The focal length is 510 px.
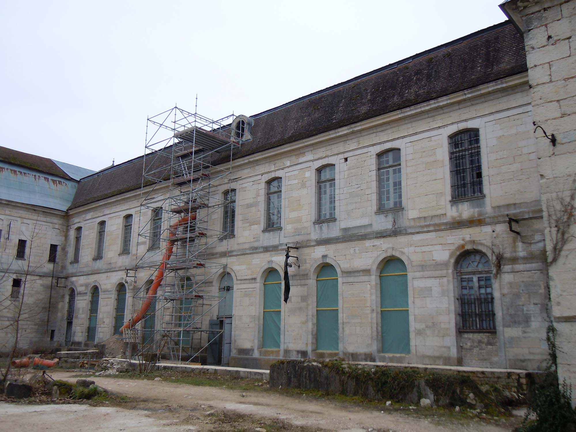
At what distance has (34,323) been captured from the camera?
88.7 feet

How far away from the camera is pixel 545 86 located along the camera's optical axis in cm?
884

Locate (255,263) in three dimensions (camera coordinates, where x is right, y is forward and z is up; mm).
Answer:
(-1205, 18688, -1753)

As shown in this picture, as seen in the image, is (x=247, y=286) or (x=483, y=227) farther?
(x=247, y=286)

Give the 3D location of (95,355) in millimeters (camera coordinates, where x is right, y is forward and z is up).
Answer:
(-8003, 21219, -5804)

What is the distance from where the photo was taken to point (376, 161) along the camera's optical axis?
16125 mm

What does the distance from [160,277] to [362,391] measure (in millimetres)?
12262

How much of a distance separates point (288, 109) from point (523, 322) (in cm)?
1155

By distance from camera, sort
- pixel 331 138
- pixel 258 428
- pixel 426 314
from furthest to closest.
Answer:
1. pixel 331 138
2. pixel 426 314
3. pixel 258 428

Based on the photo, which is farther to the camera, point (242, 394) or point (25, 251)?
point (25, 251)

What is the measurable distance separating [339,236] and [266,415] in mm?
7998

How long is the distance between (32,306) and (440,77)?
23449 mm

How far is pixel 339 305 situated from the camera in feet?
52.3

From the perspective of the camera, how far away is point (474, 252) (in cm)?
1364

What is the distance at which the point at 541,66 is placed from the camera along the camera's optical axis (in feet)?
29.3

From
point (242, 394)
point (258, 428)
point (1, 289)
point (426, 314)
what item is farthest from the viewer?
point (1, 289)

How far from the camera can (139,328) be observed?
22.1 meters

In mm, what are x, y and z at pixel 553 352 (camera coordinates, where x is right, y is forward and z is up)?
(4964, 9562, -2556)

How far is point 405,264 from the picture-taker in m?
14.7

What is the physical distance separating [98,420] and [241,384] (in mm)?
5364

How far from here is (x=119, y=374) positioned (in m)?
16.6

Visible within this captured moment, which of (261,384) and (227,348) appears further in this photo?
(227,348)

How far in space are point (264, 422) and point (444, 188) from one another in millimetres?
8625
